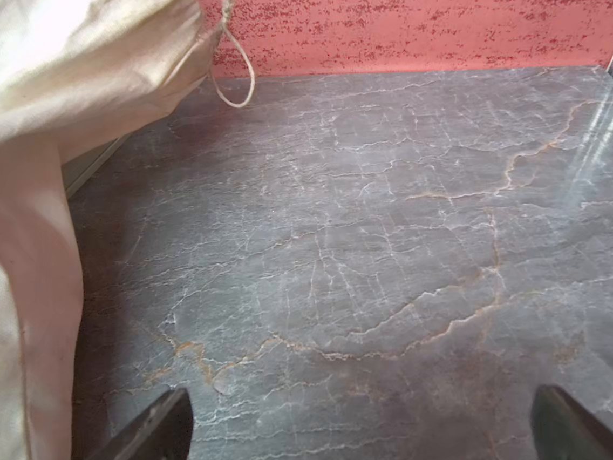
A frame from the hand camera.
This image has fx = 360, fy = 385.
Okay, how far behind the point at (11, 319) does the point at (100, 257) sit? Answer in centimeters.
roughly 11.1 cm
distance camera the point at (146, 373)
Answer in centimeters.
roughly 21.2 cm
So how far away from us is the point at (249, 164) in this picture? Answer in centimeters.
roughly 31.4 cm
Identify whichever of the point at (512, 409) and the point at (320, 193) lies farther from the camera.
the point at (320, 193)
